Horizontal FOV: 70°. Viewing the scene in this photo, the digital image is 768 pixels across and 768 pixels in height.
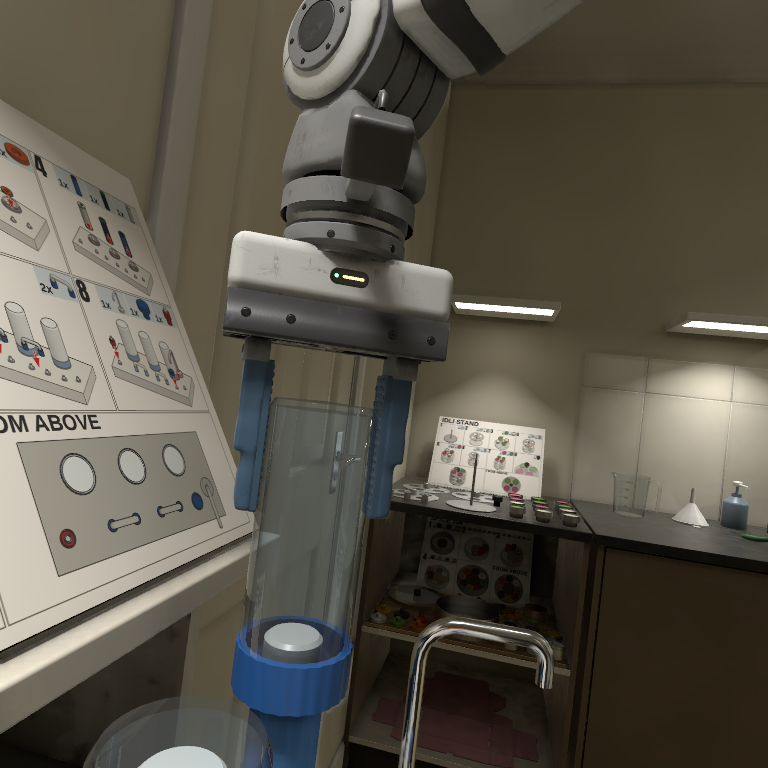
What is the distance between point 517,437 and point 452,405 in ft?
0.991

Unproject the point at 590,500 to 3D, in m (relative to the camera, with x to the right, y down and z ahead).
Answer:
(0.813, 0.459, 2.160)

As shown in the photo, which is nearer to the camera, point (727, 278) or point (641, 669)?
point (641, 669)

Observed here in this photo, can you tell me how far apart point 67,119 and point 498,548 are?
6.601 feet

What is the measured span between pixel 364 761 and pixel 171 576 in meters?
1.783

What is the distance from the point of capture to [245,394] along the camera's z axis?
0.265 metres

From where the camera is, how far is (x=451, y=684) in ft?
6.829

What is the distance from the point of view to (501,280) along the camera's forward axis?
228.3 centimetres

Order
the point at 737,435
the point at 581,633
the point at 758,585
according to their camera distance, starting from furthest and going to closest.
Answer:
the point at 737,435
the point at 581,633
the point at 758,585

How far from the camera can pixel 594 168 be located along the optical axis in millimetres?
2226

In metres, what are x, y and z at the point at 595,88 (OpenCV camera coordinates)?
(0.864, -1.207, 2.241)

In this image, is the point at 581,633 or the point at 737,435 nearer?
the point at 581,633

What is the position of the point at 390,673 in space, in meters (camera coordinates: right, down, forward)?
(0.025, 1.116, 2.115)

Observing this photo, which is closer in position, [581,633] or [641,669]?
[641,669]

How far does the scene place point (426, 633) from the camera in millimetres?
336

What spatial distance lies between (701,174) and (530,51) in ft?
2.680

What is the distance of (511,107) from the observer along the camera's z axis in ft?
7.580

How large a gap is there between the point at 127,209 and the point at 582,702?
1.720 m

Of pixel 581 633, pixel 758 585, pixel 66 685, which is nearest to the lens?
pixel 66 685

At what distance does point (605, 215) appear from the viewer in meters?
2.207

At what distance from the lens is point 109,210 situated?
398 millimetres

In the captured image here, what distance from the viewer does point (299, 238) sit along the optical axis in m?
0.264

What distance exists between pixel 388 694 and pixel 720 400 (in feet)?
5.394
